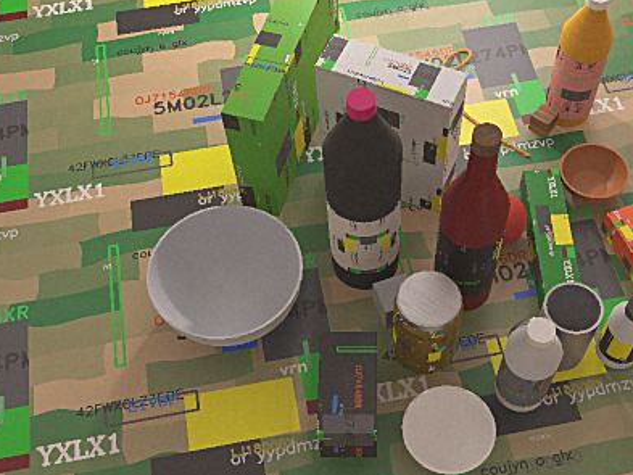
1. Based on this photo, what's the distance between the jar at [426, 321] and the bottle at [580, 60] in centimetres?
About 43.9 cm
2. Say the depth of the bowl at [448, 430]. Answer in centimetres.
About 98.6 cm
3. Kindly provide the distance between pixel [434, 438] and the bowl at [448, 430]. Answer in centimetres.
About 2.0 cm
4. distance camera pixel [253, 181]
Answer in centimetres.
About 112.1 cm
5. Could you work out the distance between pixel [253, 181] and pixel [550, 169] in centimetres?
About 39.6 cm
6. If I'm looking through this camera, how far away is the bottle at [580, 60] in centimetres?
About 112.1 cm
